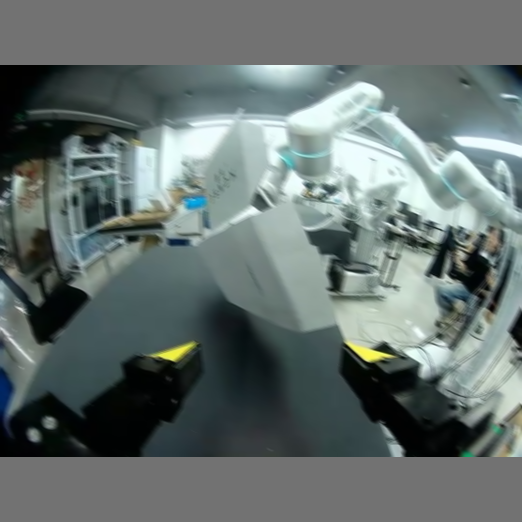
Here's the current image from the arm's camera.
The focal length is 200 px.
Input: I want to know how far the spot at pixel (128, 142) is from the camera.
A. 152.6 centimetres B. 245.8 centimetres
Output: B
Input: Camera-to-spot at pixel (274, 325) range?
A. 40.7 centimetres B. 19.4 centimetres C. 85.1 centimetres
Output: A
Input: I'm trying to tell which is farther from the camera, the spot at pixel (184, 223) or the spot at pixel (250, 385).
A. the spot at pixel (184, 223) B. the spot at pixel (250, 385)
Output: A
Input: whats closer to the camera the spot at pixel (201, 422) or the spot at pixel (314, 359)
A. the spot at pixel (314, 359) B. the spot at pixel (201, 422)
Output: B
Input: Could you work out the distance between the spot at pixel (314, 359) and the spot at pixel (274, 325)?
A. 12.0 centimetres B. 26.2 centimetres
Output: A
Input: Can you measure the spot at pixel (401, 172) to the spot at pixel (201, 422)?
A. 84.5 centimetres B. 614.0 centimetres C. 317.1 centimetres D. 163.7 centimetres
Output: D
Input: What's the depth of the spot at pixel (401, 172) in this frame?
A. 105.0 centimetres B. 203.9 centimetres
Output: A
